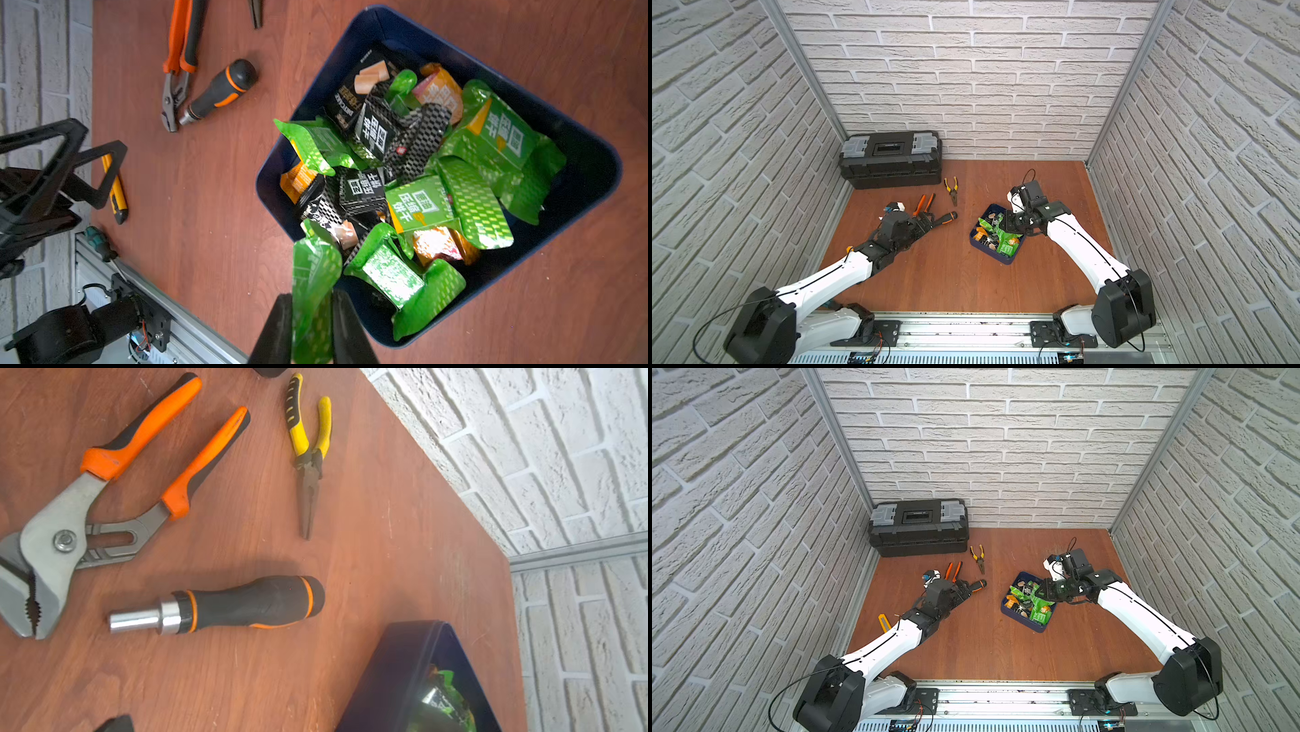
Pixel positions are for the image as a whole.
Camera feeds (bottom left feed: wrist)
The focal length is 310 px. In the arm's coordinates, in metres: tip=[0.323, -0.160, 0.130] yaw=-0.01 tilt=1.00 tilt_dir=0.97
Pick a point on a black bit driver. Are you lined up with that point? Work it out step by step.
Black bit driver: at (226, 605)
Where the gripper would land if it went straight down: (147, 692)
Offset right in the picture ≈ 0.035 m
Offset up in the picture ≈ 0.047 m
Picture right, in the arm's axes = (cos(yaw), sin(yaw)) = (cos(-0.01), sin(-0.01)) = (1.000, -0.010)
Picture up, in the arm's axes = (-sin(yaw), cos(yaw)) = (0.010, 1.000)
Move = offset right * picture right + offset up * picture up = 0.035 * (1.000, -0.010) + 0.047 * (0.010, 1.000) = (0.035, 0.047) m
Goal = tip + move = (0.323, -0.160) + (0.035, 0.047) = (0.358, -0.113) m
Length of the move = sqrt(0.035^2 + 0.047^2) = 0.059 m
Lined up (within 0.02 m)? 0.059 >= 0.02, so no
